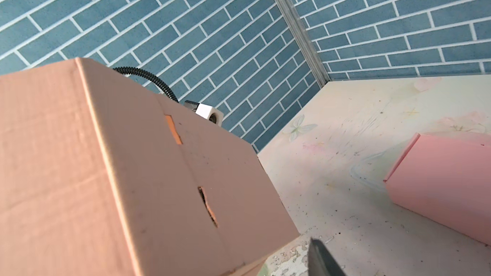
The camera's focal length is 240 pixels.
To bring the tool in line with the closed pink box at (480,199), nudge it right.
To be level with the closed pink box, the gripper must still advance 5.5 inches.
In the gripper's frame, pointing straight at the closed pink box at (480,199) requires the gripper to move down.
